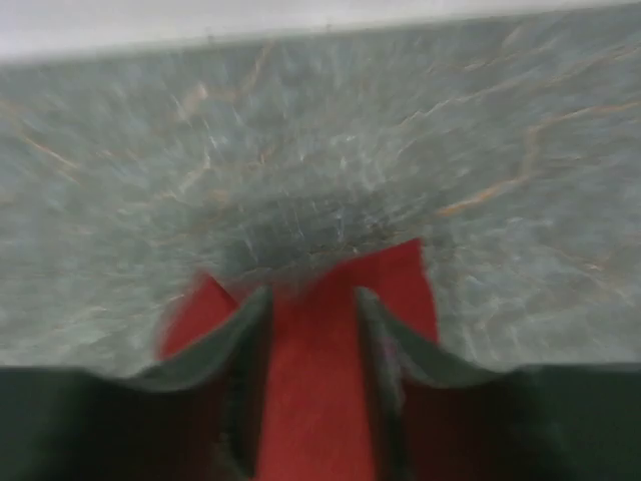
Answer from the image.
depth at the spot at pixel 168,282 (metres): 0.333
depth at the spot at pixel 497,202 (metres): 0.325
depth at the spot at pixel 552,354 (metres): 0.315
